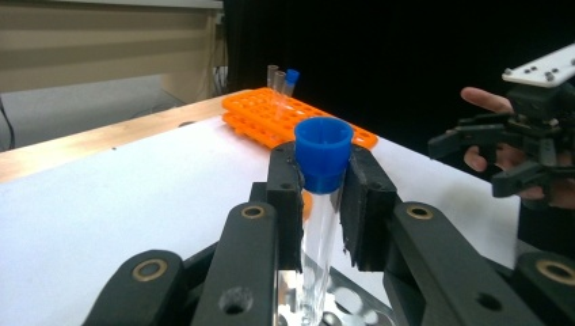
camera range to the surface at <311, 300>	103 mm
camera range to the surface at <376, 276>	304 mm
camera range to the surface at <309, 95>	1356 mm
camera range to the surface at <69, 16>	1244 mm
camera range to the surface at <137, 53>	1521 mm
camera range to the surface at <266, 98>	533 mm
